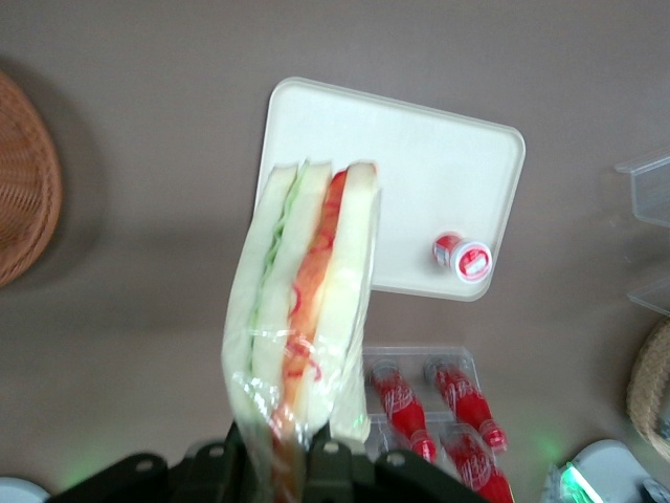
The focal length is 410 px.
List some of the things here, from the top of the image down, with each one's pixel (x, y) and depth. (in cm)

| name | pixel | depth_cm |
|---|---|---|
| white tray | [439, 171] | 59.0 |
| brown wicker basket | [30, 184] | 49.8 |
| small red white bottle | [470, 260] | 54.0 |
| clear plastic bin | [458, 353] | 67.2 |
| brown wicker basket | [649, 383] | 71.0 |
| red soda bottle | [468, 405] | 58.9 |
| red soda bottle | [405, 413] | 56.7 |
| red soda bottle | [474, 462] | 52.4 |

